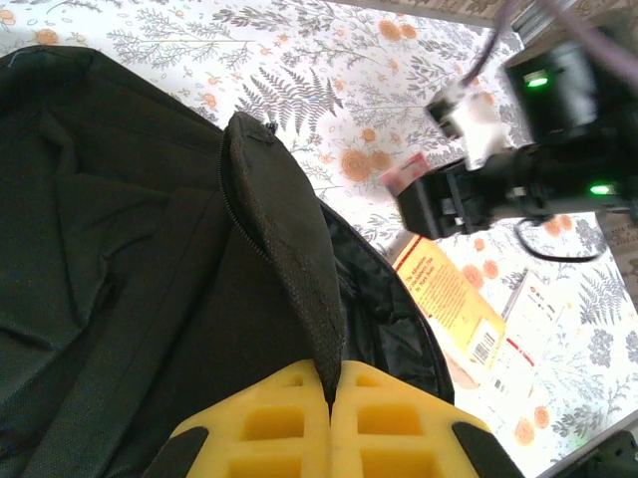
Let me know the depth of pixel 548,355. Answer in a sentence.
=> Its depth is about 54.6 cm.
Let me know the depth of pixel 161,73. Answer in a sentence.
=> Its depth is about 43.1 cm.
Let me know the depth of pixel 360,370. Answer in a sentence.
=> Its depth is about 8.4 cm.
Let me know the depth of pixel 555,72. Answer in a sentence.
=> Its depth is about 23.3 cm.
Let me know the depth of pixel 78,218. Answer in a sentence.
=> Its depth is about 32.9 cm.
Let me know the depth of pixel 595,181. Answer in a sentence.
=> Its depth is about 25.4 cm.
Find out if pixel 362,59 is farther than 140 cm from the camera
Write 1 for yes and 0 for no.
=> 0
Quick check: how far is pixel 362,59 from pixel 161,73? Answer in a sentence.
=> I'd say 28.7 cm.
